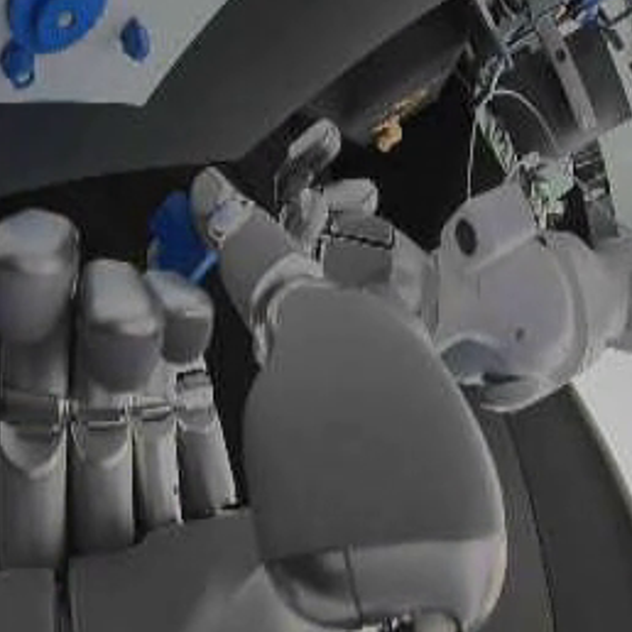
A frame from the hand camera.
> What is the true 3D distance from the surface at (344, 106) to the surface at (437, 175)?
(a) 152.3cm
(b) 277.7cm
a
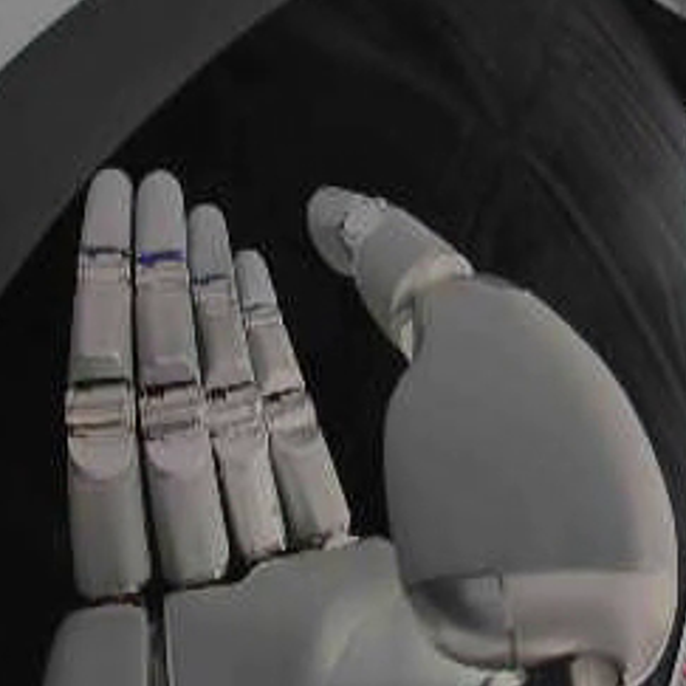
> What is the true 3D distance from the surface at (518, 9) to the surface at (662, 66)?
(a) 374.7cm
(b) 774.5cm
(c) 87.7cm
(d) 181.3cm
d
